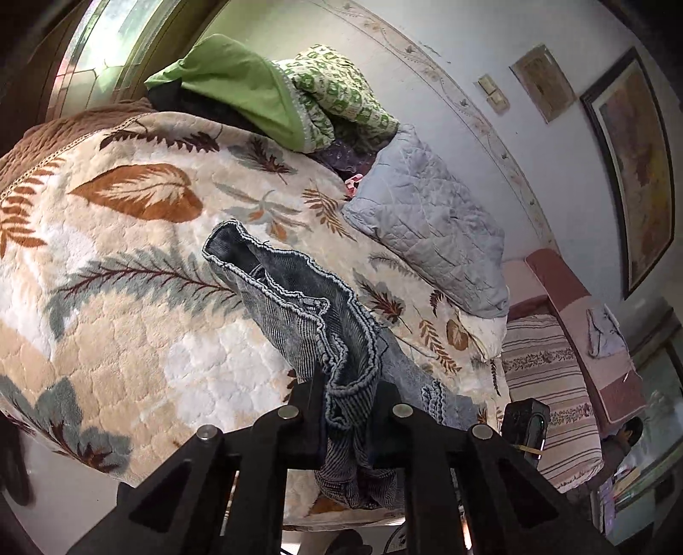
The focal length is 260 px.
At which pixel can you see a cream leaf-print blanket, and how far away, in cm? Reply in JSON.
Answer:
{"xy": [128, 308], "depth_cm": 15.5}

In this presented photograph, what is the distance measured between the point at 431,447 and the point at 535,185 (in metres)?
1.373

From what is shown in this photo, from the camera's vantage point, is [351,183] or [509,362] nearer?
[351,183]

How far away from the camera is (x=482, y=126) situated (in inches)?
31.34

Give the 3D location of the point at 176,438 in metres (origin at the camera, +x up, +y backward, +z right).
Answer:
(-0.103, -0.139, -0.116)

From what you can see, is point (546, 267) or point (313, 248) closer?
point (313, 248)

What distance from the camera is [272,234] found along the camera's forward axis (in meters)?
0.354

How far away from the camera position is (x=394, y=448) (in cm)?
6.9

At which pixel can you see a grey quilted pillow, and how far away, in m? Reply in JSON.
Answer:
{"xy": [431, 222], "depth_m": 0.641}

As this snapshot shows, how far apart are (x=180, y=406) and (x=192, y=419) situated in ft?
0.043

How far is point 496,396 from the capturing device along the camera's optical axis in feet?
2.125

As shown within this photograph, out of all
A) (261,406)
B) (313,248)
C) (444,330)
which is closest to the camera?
(261,406)

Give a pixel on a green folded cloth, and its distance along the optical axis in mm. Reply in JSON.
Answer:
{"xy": [239, 85], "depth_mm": 369}

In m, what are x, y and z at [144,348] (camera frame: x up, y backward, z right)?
(-0.041, -0.152, -0.146)

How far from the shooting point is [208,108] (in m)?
0.352

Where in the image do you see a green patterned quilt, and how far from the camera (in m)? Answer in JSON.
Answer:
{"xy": [342, 98], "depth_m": 0.508}

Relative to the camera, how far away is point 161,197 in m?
0.228

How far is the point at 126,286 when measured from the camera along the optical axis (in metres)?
0.160

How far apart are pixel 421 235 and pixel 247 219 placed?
0.451 metres

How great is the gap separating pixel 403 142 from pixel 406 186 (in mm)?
161

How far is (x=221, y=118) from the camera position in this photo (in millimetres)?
373
